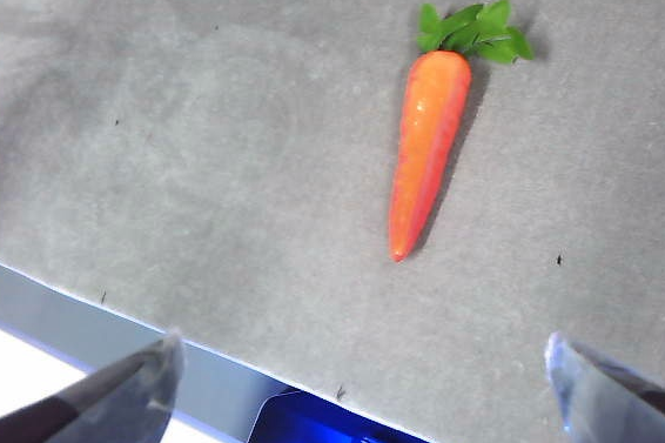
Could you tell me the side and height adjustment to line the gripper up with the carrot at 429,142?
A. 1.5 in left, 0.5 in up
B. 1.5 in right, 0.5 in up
B.
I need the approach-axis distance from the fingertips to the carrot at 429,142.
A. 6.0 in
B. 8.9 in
B.
